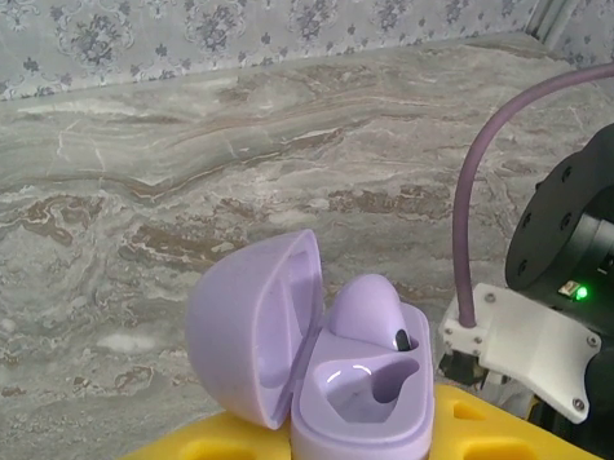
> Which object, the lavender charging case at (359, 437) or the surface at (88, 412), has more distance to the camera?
surface at (88, 412)
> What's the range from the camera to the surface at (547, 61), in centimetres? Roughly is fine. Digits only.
69
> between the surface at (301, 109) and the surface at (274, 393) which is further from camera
surface at (301, 109)
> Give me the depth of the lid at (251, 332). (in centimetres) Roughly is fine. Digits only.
7
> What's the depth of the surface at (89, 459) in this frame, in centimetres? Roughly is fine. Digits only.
28
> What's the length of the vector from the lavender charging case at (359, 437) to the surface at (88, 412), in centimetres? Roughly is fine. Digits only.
28
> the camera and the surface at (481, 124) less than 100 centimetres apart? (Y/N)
Y.
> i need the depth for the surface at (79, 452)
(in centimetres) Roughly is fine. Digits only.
28
